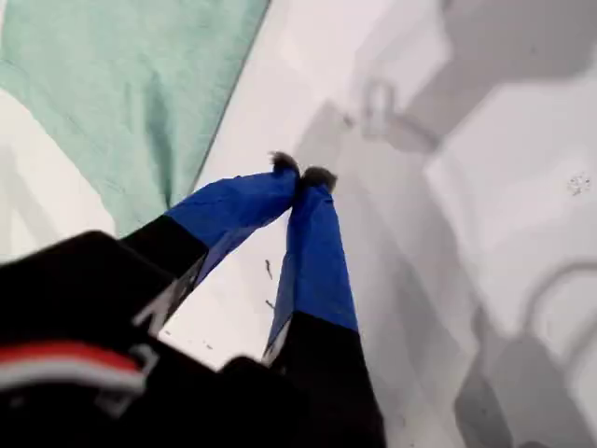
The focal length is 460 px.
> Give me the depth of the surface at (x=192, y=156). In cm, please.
24.5
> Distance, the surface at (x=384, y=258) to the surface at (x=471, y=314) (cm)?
3.9
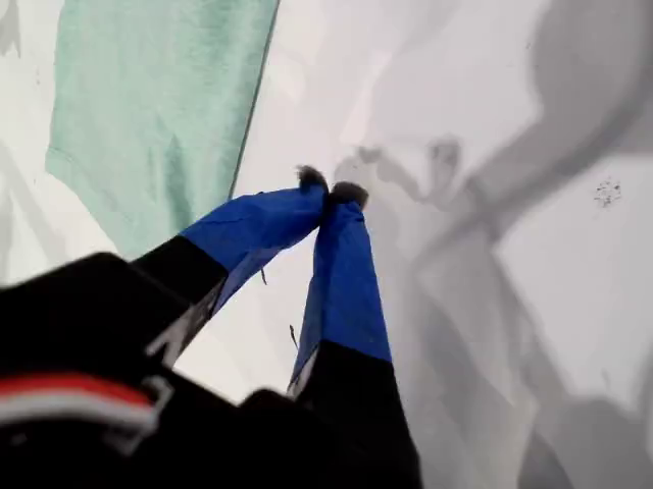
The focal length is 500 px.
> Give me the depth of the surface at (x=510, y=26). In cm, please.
13.9
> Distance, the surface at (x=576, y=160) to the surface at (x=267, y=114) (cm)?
12.6
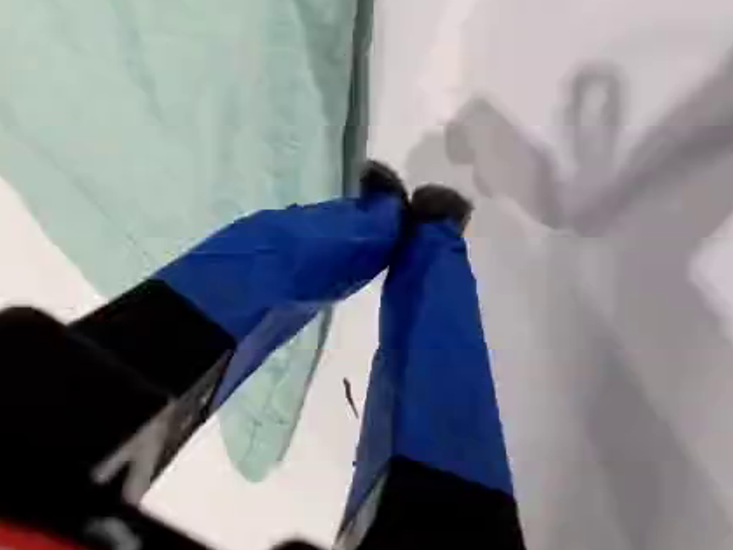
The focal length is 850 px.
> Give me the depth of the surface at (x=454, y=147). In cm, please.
17.6
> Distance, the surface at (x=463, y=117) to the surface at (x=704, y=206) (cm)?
5.2
